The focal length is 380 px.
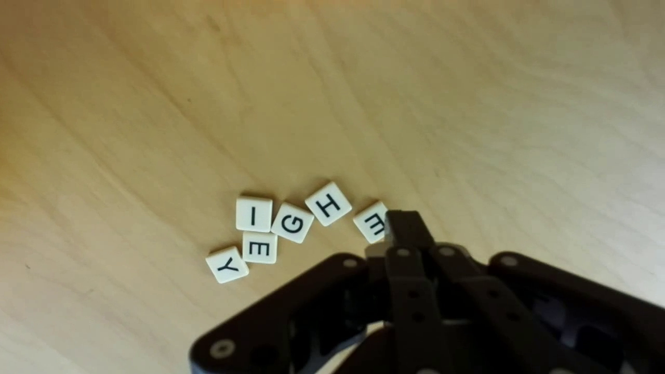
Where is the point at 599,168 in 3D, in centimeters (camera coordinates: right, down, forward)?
(13.7, -1.1, 19.7)

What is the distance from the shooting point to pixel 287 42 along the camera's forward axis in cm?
17.8

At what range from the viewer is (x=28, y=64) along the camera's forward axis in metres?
0.182

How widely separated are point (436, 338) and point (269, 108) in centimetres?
14.1

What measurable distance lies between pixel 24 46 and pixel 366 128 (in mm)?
166

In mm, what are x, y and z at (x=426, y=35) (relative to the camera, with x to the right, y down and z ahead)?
(42, -71, 176)

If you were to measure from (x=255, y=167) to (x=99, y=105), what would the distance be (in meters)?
0.081

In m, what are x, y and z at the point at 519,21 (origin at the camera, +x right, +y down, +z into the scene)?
(0.083, -0.076, 0.173)

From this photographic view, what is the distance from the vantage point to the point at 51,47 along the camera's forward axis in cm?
17.9

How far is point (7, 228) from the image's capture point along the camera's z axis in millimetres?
213

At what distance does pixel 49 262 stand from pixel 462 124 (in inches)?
9.55

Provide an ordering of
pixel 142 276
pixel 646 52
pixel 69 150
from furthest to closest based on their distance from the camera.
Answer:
pixel 142 276, pixel 69 150, pixel 646 52

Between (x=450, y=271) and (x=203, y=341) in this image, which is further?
(x=450, y=271)

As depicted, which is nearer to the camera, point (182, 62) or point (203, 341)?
point (203, 341)

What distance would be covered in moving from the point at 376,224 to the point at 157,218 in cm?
12.1

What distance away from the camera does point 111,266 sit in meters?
0.221

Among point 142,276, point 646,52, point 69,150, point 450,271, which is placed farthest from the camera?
point 142,276

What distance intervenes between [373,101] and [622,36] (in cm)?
11.6

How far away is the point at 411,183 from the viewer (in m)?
0.203

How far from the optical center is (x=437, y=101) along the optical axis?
187 millimetres

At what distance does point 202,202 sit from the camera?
0.207 metres

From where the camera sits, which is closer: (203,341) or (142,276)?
(203,341)

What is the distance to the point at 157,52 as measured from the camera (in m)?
0.180
